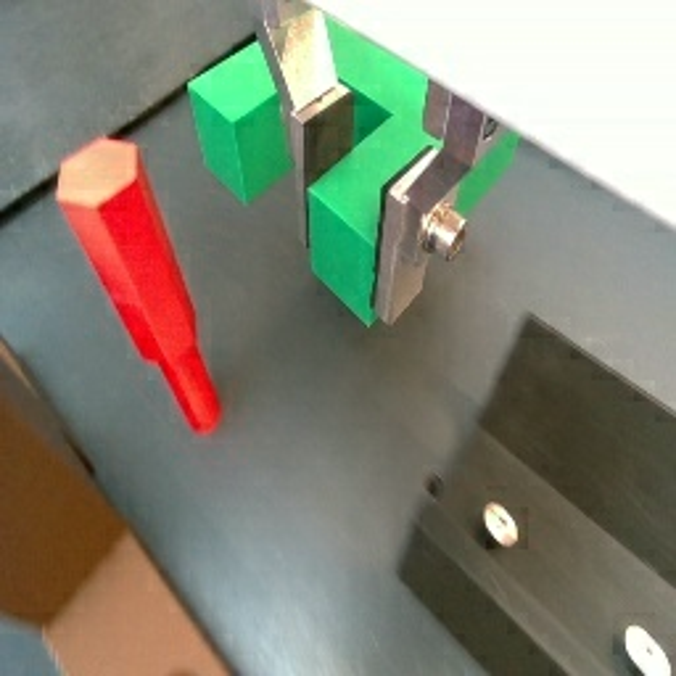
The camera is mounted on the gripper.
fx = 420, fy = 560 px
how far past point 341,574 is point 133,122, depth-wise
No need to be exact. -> 14 cm
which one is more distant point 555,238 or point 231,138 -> point 555,238
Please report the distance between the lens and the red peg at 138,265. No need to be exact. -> 12 cm
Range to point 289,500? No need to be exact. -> 17 cm
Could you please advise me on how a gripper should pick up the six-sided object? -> It would be best to close the jaws gently on two opposite flat sides so that it doesn't twist or slip.
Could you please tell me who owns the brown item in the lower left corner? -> I'm sorry, but I can't tell who owns it from a photo.
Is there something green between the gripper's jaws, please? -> Yes, there is.
